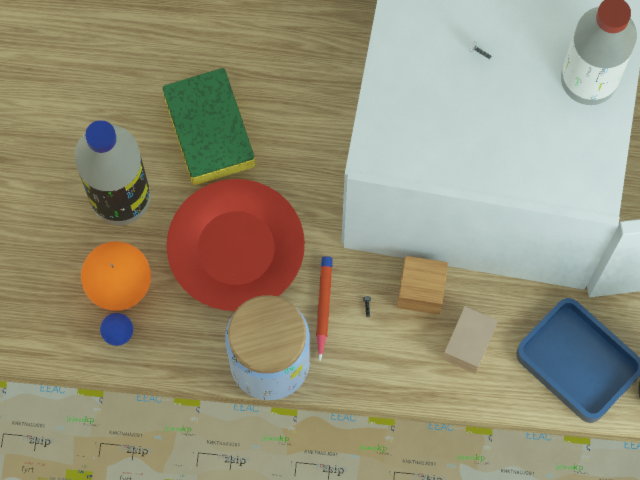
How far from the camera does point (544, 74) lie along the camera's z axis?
5.839 ft

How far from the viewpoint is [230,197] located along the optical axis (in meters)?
1.969

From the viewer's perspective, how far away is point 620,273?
186.6 cm

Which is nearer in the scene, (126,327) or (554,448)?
(126,327)

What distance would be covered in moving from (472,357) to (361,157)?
0.275 m

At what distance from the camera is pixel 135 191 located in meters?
1.897

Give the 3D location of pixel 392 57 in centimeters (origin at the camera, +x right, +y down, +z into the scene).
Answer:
(7.2, -18.0, 178.5)

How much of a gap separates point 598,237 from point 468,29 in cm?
24.3

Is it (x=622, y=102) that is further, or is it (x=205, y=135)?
(x=205, y=135)

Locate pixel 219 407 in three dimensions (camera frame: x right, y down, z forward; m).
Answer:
(-0.157, 0.262, 2.820)

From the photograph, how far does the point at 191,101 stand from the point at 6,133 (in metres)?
0.211

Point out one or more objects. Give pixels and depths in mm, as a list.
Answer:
- bottle (112, 173): 1832 mm
- jar (268, 347): 1799 mm

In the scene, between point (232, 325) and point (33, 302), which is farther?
point (33, 302)

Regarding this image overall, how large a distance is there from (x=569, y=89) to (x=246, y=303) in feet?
1.260

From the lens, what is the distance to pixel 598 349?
75.91 inches

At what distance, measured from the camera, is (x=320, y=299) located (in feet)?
6.350

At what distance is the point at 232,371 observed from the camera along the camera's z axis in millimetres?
1882

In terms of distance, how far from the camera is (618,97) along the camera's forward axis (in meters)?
1.773
